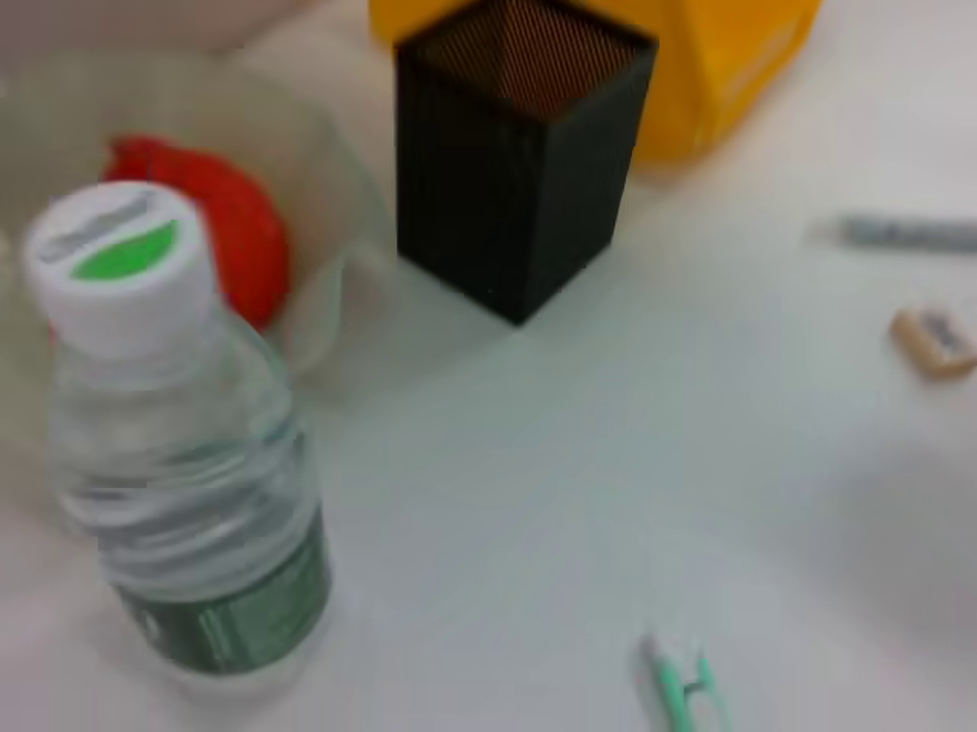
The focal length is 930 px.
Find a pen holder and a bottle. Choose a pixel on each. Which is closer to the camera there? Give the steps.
Pen holder: pixel (480, 99), depth ≈ 33.7 cm
Bottle: pixel (180, 461), depth ≈ 20.7 cm
Depths: 20.7 < 33.7
Answer: bottle
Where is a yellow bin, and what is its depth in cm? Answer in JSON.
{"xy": [724, 46], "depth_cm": 53.0}
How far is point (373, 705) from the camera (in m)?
0.30
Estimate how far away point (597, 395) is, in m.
0.40
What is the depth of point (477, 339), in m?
0.41
